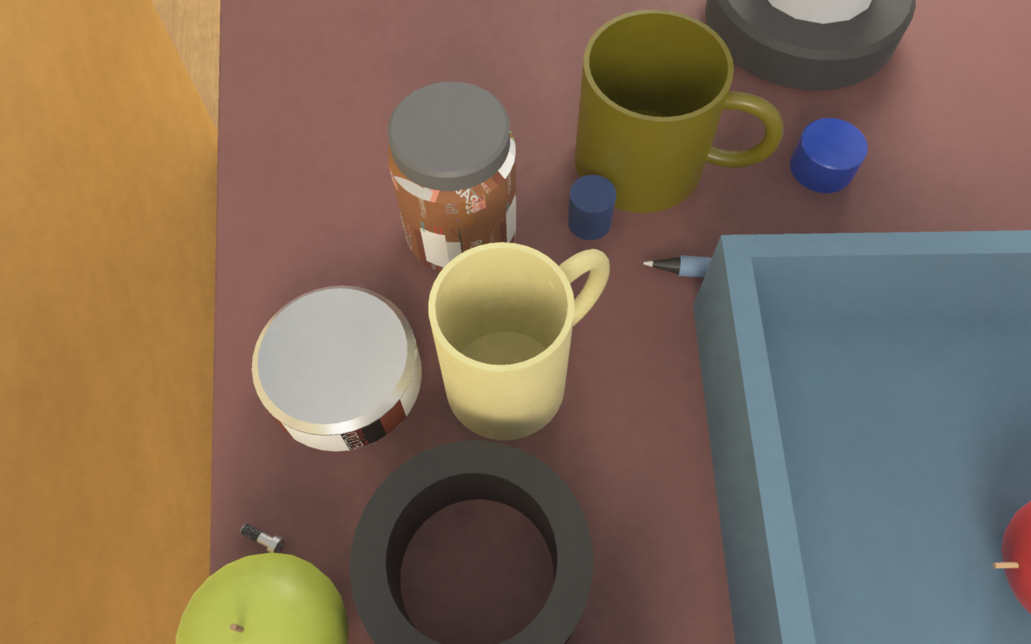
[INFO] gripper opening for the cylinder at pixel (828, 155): 4 cm.
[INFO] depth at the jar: 39 cm.
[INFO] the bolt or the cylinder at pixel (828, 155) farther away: The cylinder.
